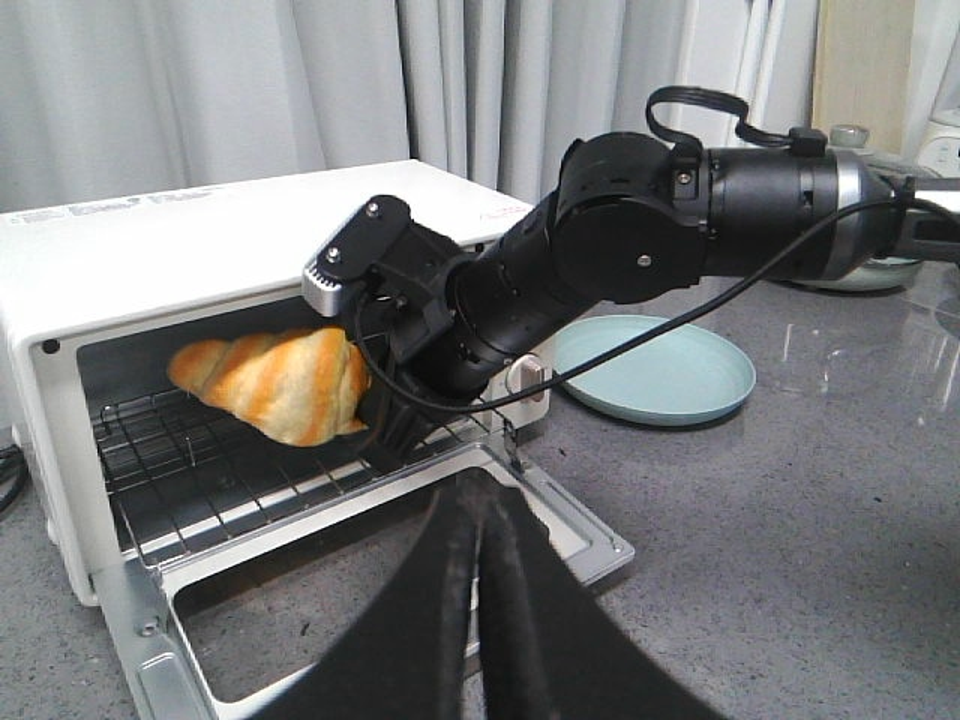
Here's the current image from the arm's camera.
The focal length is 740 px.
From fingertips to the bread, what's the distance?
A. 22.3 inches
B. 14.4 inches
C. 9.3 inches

B. 14.4 inches

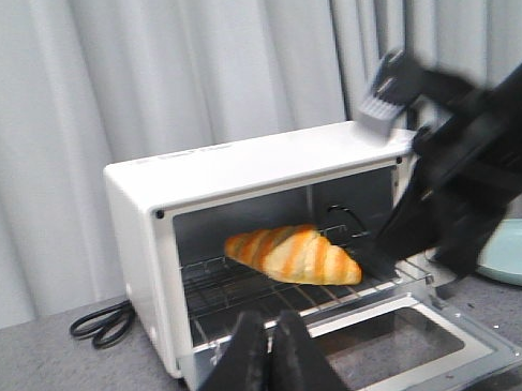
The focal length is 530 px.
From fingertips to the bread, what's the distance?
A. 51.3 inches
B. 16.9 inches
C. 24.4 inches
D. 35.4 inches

B. 16.9 inches

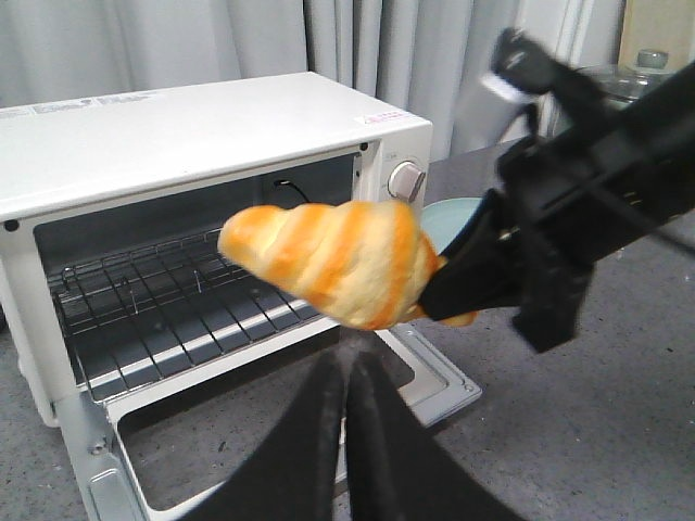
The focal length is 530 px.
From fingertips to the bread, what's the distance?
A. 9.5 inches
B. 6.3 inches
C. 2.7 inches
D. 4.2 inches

B. 6.3 inches

